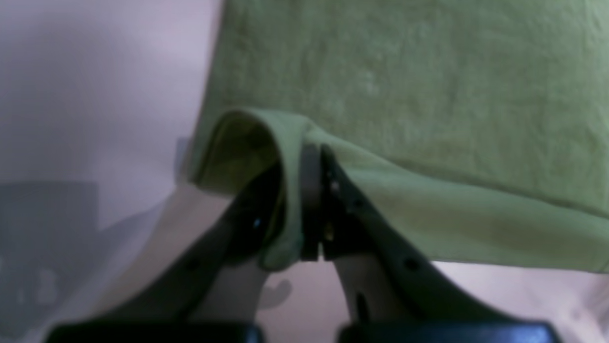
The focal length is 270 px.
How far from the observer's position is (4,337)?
12.4cm

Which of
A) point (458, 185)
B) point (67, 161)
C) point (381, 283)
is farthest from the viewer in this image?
point (458, 185)

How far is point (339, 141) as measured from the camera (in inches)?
6.09

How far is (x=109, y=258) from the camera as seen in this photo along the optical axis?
134mm

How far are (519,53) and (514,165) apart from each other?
0.259ft

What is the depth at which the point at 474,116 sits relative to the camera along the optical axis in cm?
18.1

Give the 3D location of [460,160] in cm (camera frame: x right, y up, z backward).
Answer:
(10.3, 0.7, -17.8)

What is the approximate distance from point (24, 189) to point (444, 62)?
0.238 meters

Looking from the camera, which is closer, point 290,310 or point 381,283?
point 381,283

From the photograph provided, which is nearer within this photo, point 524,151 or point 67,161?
point 67,161

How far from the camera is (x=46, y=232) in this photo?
0.126 m

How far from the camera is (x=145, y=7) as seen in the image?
129mm

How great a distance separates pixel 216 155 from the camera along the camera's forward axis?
0.139 meters

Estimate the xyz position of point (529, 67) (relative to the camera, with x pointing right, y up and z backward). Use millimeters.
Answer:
(160, 73, -192)

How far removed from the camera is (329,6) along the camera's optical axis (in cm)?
16.2

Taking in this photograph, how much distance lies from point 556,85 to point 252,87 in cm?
22.0

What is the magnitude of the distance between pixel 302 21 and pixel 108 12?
0.095 meters
